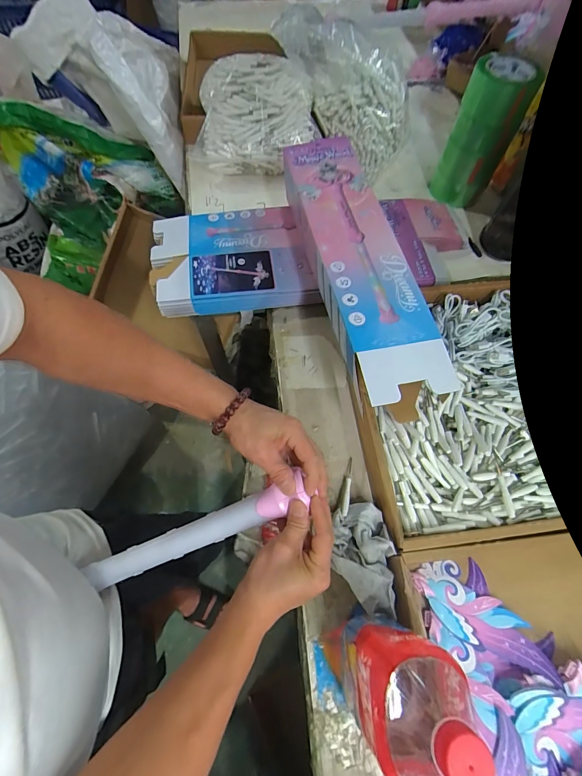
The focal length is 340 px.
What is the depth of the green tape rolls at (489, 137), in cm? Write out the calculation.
Edges: (517, 56), (442, 203)
Actual span across the line of sight ≈ 31.6 cm
Span in the image = √((517 − 442)² + (203 − 56)²) = 165 px
Distance = focal length × actual span ÷ span in the image = 340 × 31.6 ÷ 165 = 65.1 cm
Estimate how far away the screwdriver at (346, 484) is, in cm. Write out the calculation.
Edges: (350, 458), (342, 517)
Actual span across the line of sight ≈ 8.3 cm
Span in the image = √((350 − 342)² + (517 − 458)²) = 60 px
Distance = focal length × actual span ÷ span in the image = 340 × 8.3 ÷ 60 = 47.0 cm
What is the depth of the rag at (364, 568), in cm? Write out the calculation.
Edges: (369, 502), (370, 615)
Actual span across the line of sight ≈ 14.0 cm
Span in the image = √((370 − 369)² + (615 − 502)²) = 113 px
Distance = focal length × actual span ÷ span in the image = 340 × 14.0 ÷ 113 = 42.1 cm
